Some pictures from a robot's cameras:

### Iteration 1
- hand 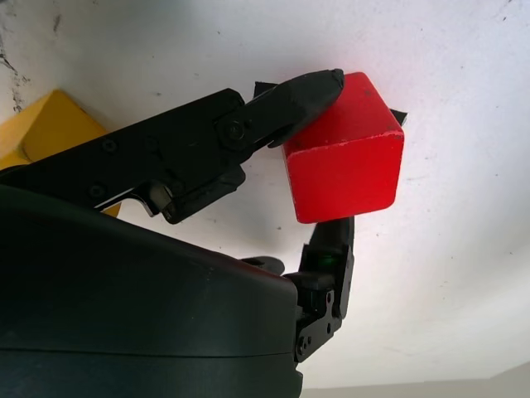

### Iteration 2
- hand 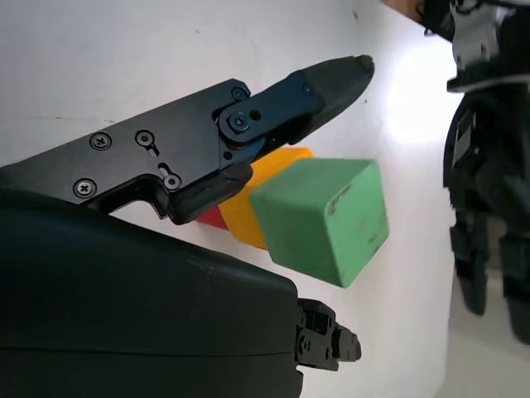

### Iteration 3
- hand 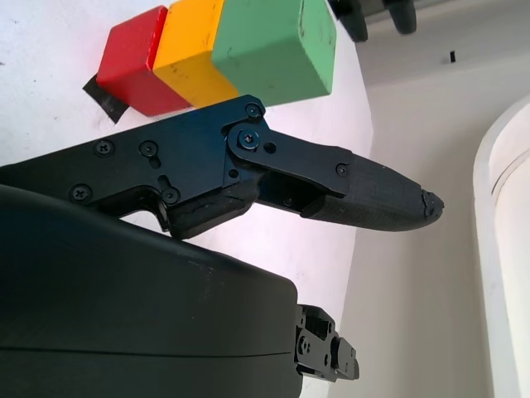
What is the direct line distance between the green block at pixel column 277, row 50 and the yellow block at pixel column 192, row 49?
0.051 m
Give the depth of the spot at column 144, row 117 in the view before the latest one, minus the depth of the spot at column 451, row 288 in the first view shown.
-0.278 m
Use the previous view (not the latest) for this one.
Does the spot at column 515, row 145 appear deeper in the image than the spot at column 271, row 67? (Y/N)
N
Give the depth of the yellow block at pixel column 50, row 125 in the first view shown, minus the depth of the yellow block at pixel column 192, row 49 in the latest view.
-0.044 m
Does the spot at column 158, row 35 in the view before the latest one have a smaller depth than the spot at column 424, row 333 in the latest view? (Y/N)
Y
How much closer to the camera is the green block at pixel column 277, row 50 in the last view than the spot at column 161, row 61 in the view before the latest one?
0.069 m
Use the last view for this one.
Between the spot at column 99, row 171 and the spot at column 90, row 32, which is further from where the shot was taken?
the spot at column 90, row 32
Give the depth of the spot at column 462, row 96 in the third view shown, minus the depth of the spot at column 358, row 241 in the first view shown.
0.972 m
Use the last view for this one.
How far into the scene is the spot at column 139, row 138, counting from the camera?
0.079 m
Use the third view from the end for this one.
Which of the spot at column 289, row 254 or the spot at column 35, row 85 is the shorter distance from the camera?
the spot at column 35, row 85
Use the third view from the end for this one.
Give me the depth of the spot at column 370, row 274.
0.307 m
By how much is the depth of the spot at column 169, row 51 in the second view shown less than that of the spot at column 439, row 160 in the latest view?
0.898 m
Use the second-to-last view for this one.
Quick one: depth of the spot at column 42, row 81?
0.178 m
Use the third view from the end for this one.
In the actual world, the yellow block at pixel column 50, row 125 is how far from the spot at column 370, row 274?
0.273 m
